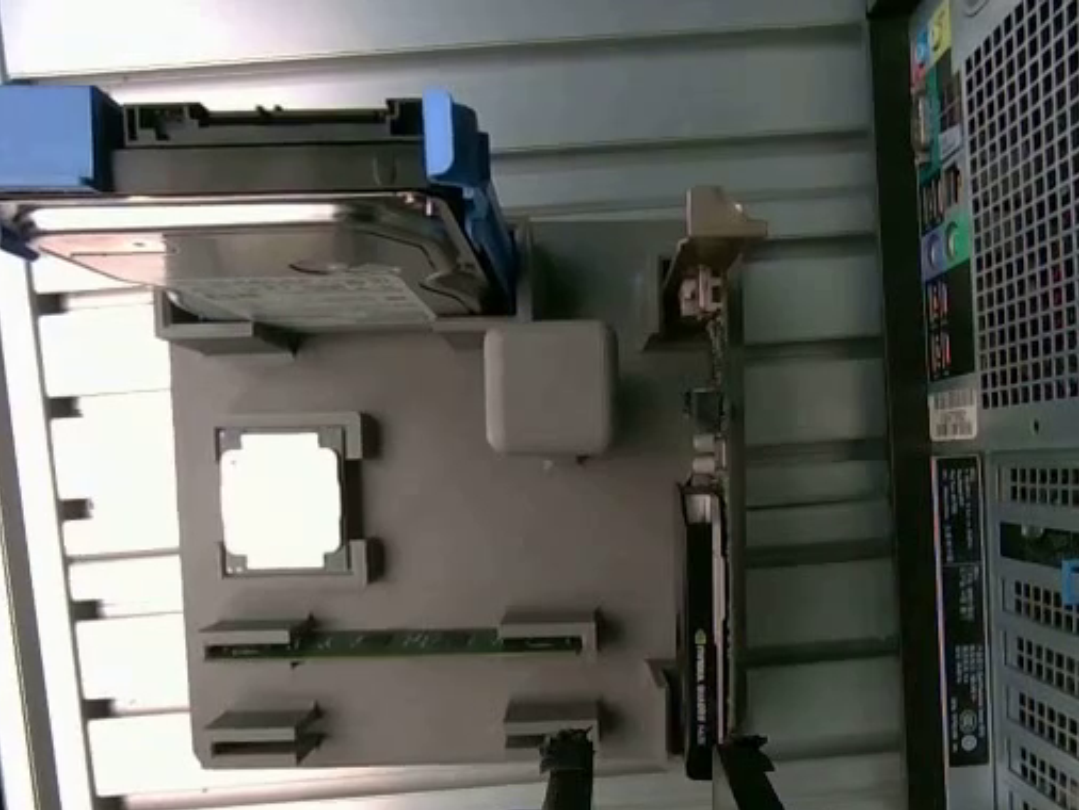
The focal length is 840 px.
Question: Starting at the middle of the photo, does the path to the blue caddy head away from or towards the left border?
Answer: towards

Question: Suppose someone rolled the square CPU chip at [280, 501] directly at the gpu. Would it head toward the right or left of the photo?
Answer: right

Question: If the image centre were the origin and the x-axis pointed right, would the blue caddy's x value be negative or positive?
Answer: negative

Question: With only the camera's flash lighting them and equally reflective surfaces, which should I tell someone will look brighter, the grey block at [549, 384] or the square CPU chip at [280, 501]?
Answer: the grey block

Question: Reading the image line by line, starting at the top like a page of text, which of the blue caddy or the grey block at [549, 384] comes earlier?
Answer: the blue caddy

Question: Seen from the camera, does reaching the gpu from its right put the hand between the square CPU chip at [280, 501] and the gpu?
Answer: no

